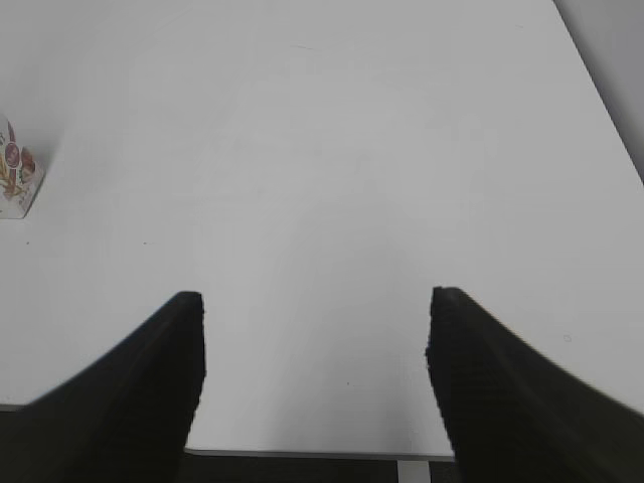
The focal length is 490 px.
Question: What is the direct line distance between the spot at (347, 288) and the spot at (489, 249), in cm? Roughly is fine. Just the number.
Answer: 13

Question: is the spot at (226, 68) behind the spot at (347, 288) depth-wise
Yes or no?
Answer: yes

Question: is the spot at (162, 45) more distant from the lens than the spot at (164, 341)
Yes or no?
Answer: yes

